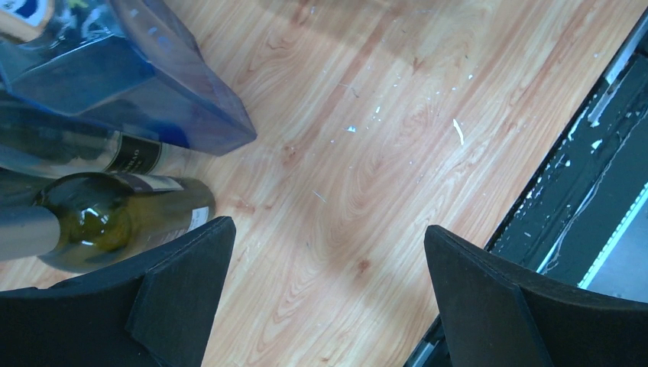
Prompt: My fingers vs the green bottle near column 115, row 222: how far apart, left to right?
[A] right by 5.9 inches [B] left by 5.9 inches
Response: B

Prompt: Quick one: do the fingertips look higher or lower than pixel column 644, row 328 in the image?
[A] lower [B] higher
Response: B

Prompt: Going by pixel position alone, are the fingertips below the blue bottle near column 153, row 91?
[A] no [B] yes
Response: B

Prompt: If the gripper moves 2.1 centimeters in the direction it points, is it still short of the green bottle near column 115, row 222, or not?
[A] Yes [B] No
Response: A

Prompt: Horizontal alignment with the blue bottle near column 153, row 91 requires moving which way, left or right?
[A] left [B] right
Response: A

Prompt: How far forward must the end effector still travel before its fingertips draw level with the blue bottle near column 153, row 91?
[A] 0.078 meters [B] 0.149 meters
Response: A

